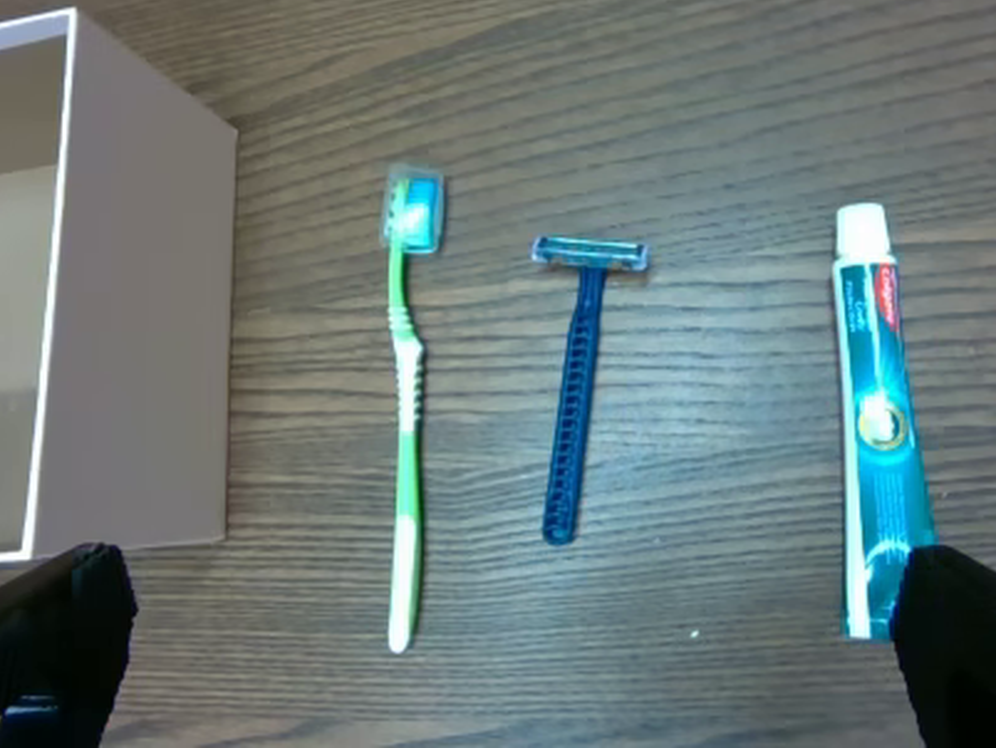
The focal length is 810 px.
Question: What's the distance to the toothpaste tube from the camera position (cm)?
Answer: 26.3

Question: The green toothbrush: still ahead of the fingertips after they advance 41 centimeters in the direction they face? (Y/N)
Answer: N

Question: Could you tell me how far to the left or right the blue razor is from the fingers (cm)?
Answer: right: 2.6

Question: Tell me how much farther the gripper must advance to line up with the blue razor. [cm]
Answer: 18.9

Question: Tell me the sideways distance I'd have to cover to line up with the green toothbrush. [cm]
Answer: left: 3.9

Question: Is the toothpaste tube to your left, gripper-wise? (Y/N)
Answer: N

